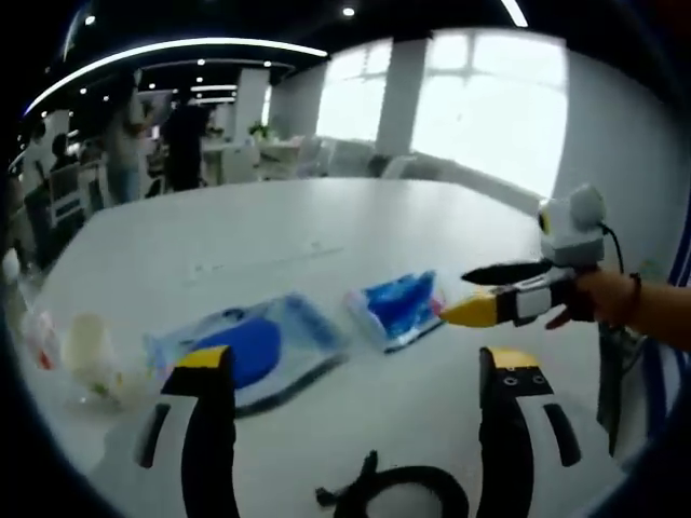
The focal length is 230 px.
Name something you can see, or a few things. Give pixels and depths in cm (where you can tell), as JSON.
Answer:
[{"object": "red label", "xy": [43, 357]}, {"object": "white tabletop", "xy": [356, 228], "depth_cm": 54.9}]

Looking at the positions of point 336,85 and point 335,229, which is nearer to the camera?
point 335,229

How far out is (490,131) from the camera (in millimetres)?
1745

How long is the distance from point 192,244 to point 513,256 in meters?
0.816

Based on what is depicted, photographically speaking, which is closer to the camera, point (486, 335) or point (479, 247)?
point (486, 335)

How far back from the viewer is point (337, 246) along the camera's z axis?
45.3 cm

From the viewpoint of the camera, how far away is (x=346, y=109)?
329.8cm

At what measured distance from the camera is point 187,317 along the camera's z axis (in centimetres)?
22.6

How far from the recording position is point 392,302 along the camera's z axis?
275mm

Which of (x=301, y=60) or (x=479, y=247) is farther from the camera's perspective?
(x=301, y=60)

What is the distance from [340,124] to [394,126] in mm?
1270

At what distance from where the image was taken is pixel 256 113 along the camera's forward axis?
4245mm

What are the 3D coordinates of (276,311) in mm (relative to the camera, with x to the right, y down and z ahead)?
(-91, 68, 250)

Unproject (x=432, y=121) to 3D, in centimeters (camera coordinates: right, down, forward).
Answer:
(89.2, -151.6, 222.6)

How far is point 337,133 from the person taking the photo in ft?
11.748

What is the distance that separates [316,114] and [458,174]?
317.2cm

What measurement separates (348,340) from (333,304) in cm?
6.3

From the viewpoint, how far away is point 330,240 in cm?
47.5
